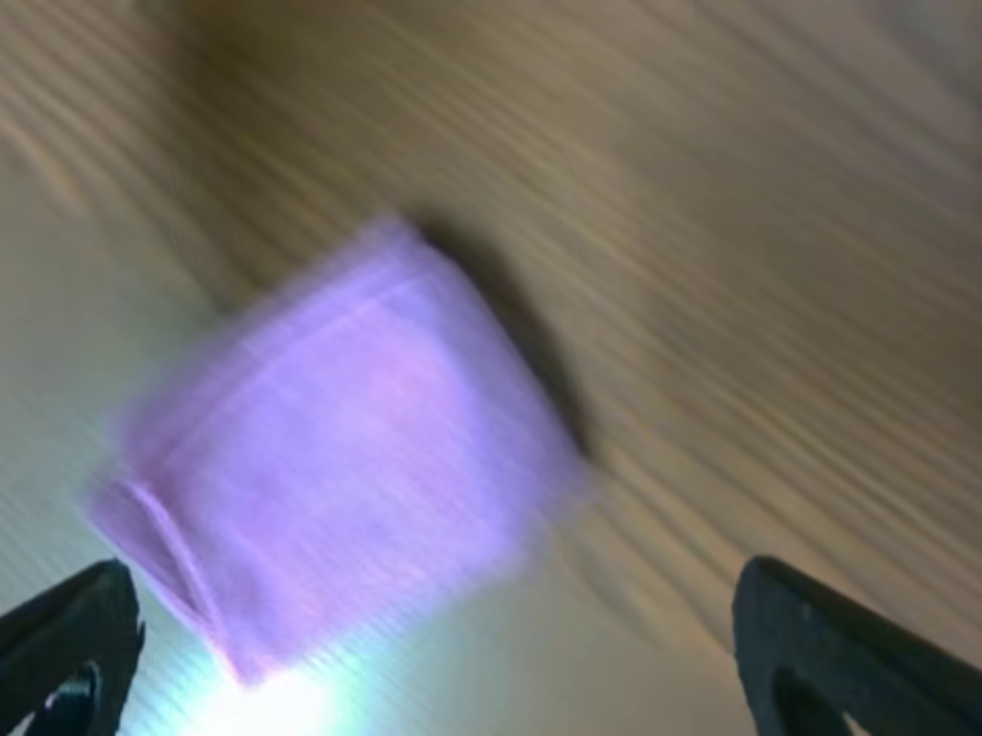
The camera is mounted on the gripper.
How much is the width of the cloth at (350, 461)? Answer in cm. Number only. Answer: 14.9
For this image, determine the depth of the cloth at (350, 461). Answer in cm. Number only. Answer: 21.5
